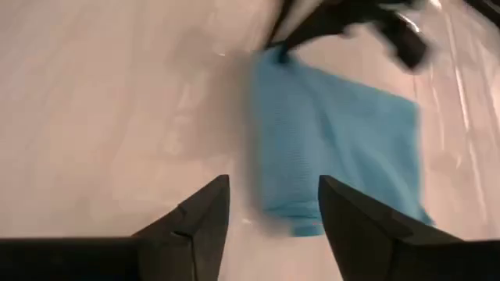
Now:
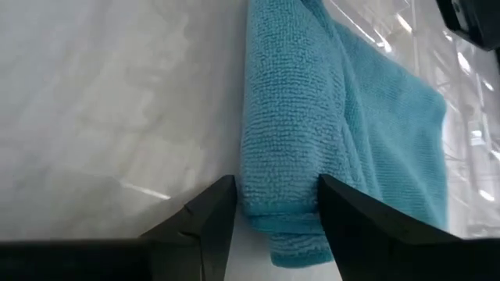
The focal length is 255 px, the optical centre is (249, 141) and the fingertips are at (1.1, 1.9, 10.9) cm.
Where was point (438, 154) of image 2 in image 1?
[412, 150]
